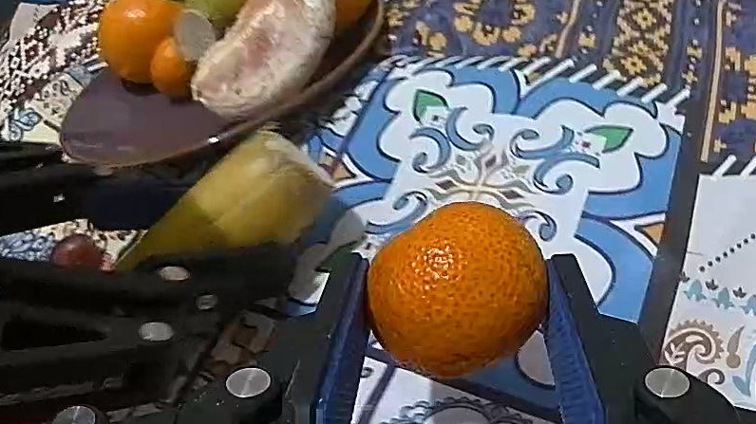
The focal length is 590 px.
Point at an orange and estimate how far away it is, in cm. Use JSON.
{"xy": [454, 287], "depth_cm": 10.1}
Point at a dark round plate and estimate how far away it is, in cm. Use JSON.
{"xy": [116, 124], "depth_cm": 29.7}
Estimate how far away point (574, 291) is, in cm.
10.2
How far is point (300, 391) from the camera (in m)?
0.08
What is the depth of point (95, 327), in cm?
10.8
